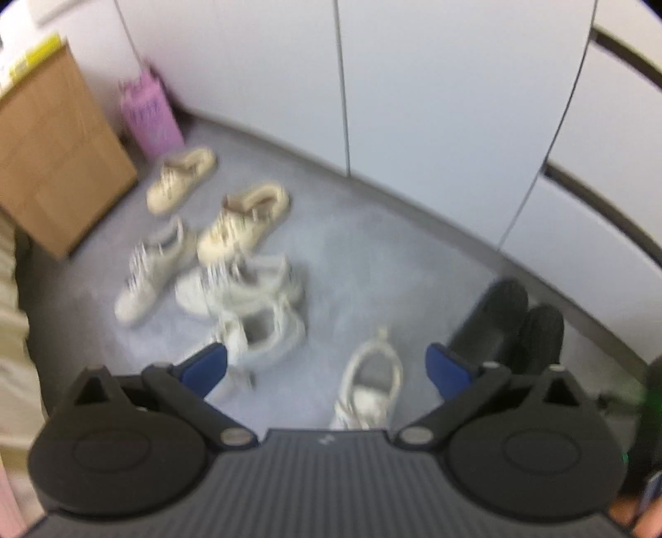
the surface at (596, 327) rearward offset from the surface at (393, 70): 7.7 centimetres
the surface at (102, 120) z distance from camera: 62.1 centimetres
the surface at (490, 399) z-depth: 7.2 centimetres
